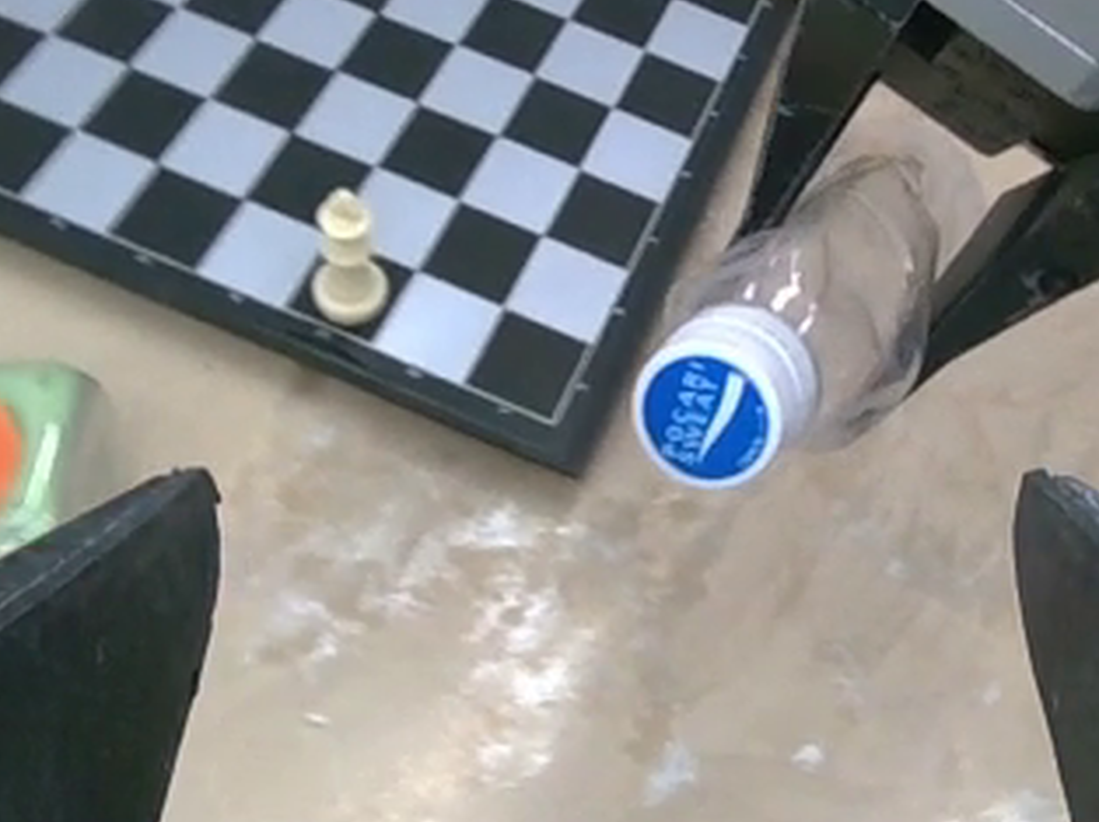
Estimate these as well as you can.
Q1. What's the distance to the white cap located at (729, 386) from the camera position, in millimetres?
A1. 249

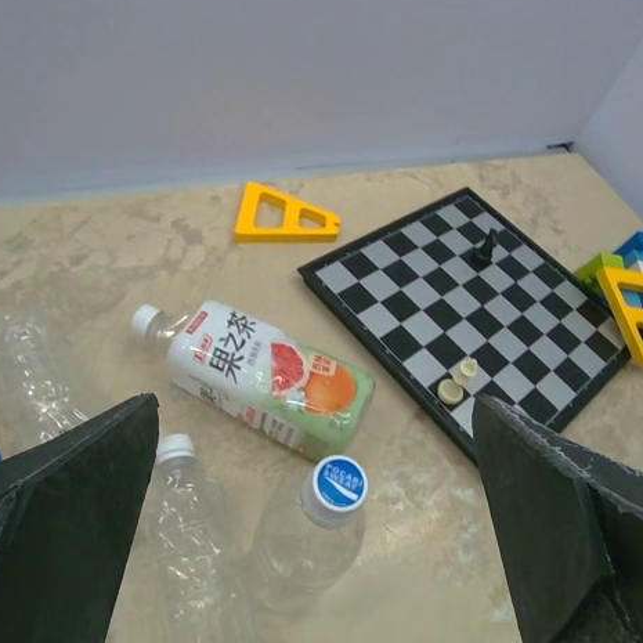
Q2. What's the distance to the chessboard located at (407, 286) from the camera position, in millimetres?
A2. 630

